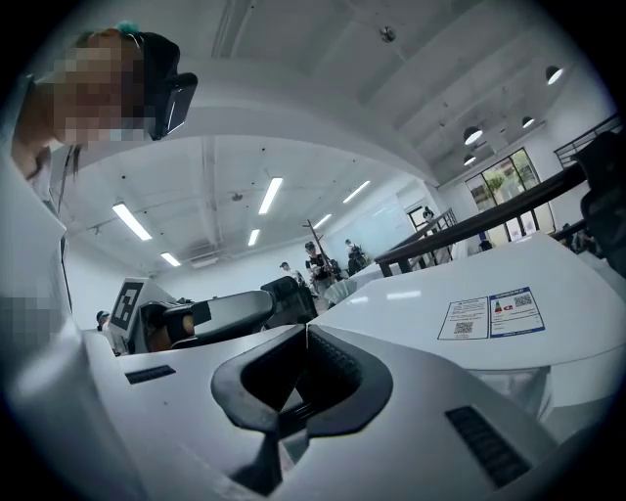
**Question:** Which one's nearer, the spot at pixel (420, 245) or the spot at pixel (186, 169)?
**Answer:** the spot at pixel (420, 245)

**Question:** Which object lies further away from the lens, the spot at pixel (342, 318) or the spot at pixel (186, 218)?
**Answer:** the spot at pixel (186, 218)

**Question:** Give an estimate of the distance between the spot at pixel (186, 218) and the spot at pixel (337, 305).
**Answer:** 4014 millimeters

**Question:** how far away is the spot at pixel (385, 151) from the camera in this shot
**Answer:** 1627 millimeters

